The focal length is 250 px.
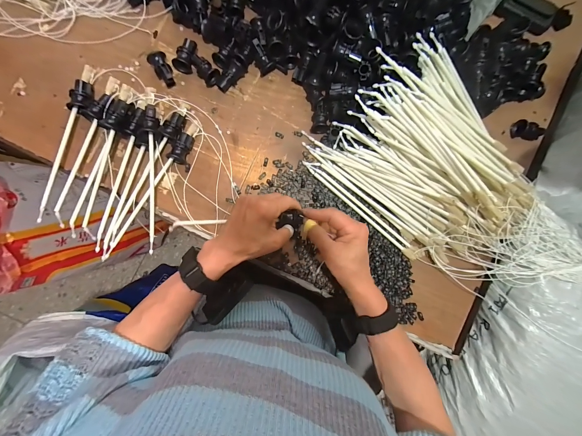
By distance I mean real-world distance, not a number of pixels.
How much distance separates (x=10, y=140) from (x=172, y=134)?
24.7 centimetres

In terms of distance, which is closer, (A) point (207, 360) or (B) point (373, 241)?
(A) point (207, 360)

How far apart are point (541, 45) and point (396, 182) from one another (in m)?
0.354

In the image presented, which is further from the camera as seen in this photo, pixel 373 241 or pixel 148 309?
pixel 373 241

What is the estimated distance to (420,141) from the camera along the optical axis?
1.227 ft

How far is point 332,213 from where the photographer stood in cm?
31.3

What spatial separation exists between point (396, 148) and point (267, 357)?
340 mm

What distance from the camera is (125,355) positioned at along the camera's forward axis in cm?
26.0

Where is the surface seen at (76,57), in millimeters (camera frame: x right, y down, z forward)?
(-336, -251, 388)

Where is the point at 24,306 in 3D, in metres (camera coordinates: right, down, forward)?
(-1.027, 0.340, 0.954)

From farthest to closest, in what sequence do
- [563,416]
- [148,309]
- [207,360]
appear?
[563,416] → [148,309] → [207,360]

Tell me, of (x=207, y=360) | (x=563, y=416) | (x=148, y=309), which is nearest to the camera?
(x=207, y=360)

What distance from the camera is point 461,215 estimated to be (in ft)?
1.265

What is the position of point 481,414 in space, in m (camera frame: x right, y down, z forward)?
(0.322, 0.334, 0.419)

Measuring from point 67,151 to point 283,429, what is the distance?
47.0cm

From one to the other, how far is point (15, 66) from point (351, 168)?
1.819ft

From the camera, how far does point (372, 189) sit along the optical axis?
418mm

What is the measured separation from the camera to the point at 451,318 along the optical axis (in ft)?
1.408

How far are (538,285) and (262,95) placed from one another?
1.746ft

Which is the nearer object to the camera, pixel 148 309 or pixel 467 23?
pixel 148 309

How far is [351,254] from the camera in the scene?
0.994 feet

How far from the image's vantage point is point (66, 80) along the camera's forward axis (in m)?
0.384

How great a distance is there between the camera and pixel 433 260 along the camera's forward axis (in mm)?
424
